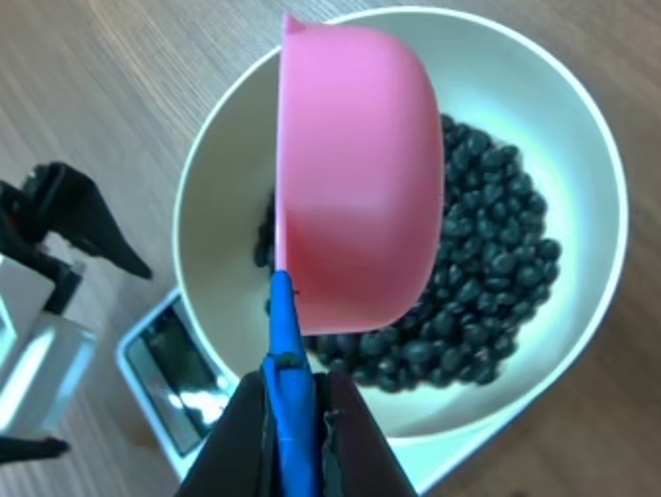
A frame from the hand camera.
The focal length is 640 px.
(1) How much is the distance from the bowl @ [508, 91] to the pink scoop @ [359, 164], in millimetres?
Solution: 159 mm
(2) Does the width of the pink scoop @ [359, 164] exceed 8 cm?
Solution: No
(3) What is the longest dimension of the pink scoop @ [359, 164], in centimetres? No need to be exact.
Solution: 7 cm
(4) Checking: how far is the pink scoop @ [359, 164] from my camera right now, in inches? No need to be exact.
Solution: 5 in
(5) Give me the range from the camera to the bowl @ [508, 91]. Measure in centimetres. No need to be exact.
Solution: 26 cm
